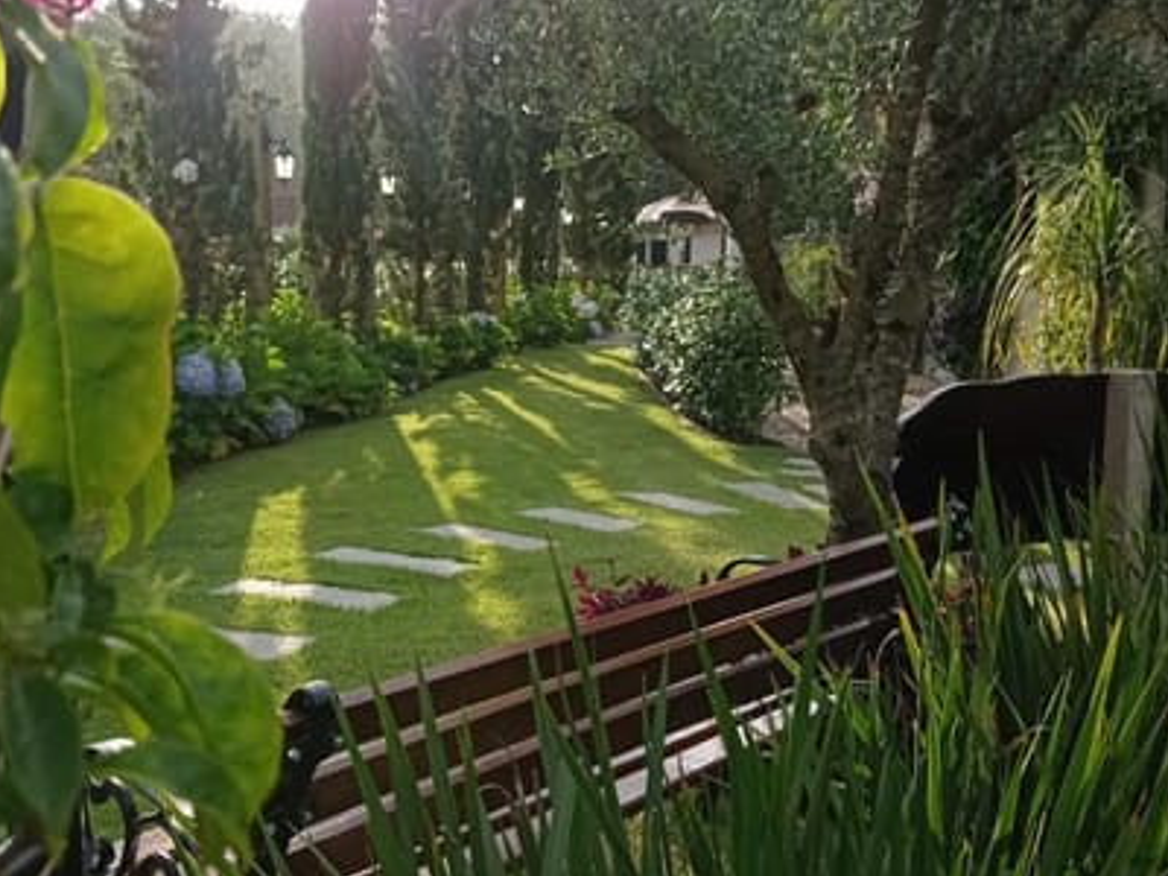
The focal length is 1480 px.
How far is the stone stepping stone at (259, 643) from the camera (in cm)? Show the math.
Endpoints: (220, 632), (309, 641)
Actual span ~ 33.4 cm
Span in the image = sqrt((309 - 220)**2 + (641 - 632)**2) = 89 px
Depth = focal length * actual span / span in the image = 1480 * 33.4 / 89 = 555.4 cm
